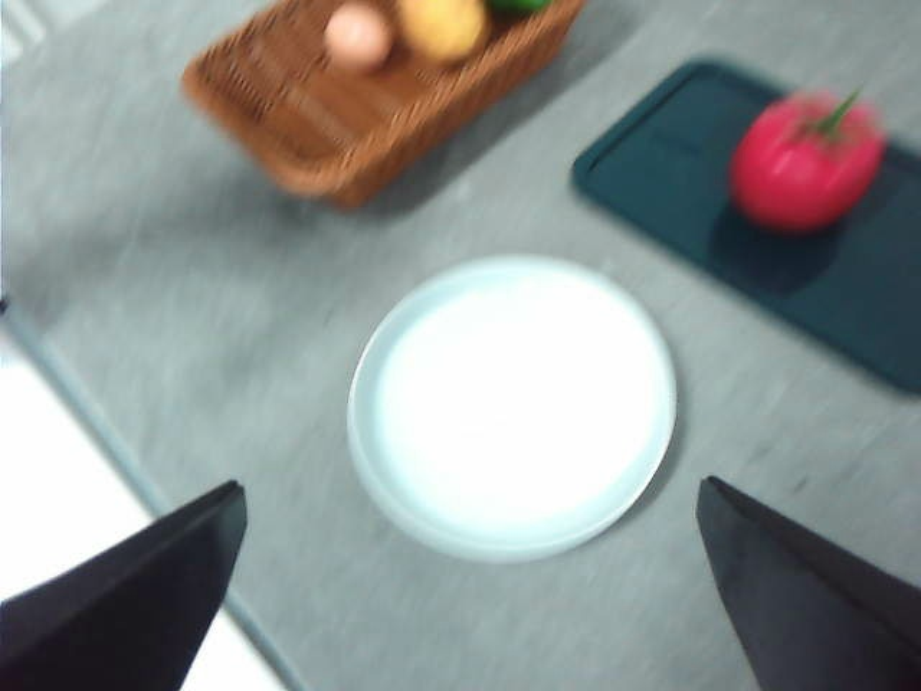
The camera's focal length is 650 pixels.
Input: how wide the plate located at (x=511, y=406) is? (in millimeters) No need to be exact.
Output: 188 millimetres.
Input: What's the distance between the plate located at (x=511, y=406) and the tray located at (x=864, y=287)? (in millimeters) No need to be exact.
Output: 219 millimetres.
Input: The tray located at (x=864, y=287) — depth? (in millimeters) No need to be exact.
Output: 385 millimetres.
